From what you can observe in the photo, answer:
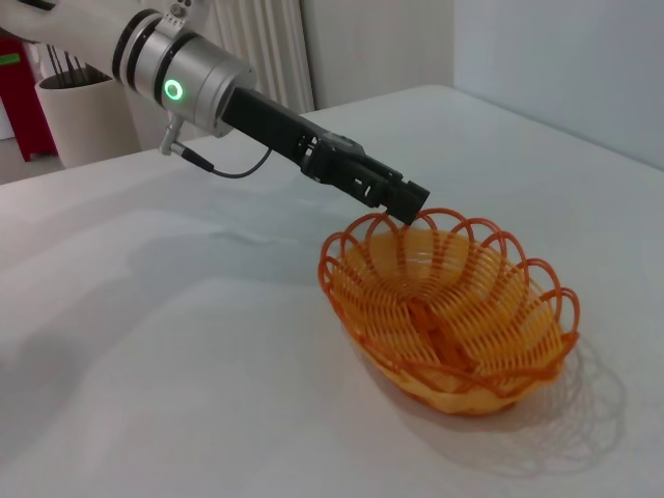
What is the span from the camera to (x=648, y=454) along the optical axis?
301 mm

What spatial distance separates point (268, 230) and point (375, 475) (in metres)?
0.285

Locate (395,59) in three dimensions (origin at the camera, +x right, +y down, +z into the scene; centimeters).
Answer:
(14.8, -49.3, 163.1)

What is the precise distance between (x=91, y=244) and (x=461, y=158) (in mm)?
365

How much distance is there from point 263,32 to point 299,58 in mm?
171

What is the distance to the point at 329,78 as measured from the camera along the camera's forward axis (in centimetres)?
217.6

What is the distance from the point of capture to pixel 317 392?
0.364 metres

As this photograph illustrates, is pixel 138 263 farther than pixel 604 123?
No

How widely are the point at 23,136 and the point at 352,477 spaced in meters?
2.949

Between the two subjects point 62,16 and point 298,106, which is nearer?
point 62,16

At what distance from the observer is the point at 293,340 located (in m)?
0.410

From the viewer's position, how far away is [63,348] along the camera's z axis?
432 mm

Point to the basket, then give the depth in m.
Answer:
[446,312], 0.407 m

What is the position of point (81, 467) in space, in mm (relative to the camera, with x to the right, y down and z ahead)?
(-136, 115, 337)

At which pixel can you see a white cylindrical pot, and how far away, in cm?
(88,118), 195.6 cm

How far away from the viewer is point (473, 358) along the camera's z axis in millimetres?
368

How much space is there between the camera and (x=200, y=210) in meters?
0.605

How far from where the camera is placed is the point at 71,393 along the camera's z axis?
0.390 m

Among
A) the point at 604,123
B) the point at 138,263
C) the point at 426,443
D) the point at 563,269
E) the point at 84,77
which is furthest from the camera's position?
the point at 84,77
